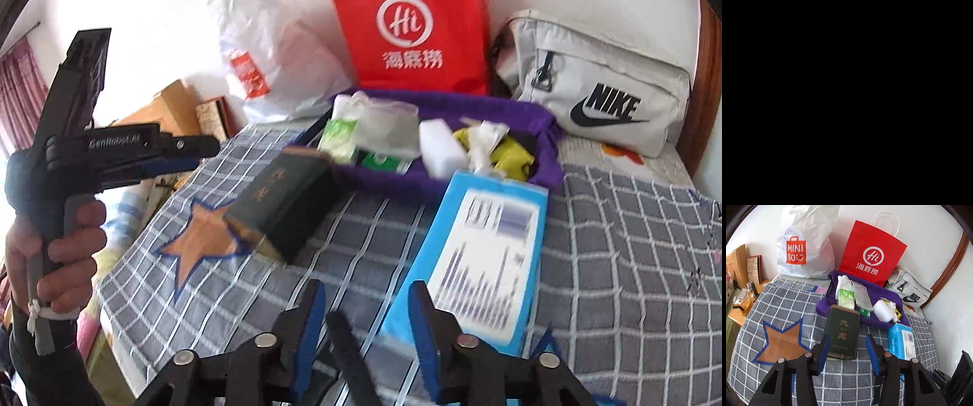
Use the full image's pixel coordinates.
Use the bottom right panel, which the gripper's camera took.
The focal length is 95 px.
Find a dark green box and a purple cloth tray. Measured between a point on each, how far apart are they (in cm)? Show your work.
Dark green box: at (843, 332), depth ≈ 20.4 cm
Purple cloth tray: at (889, 294), depth ≈ 43.7 cm
Offset across the image ≈ 25.5 cm
Depth offset = 43.7 - 20.4 = 23.3 cm
Total distance = sqrt(offset across the image^2 + depth offset^2) = sqrt(25.5^2 + 23.3^2) = 34.5 cm
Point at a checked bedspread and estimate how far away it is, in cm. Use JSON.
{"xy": [777, 304], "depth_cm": 24.5}
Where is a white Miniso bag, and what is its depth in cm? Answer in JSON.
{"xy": [804, 248], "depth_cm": 22.1}
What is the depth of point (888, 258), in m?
0.317
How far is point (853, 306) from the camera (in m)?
0.300
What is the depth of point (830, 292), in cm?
33.0
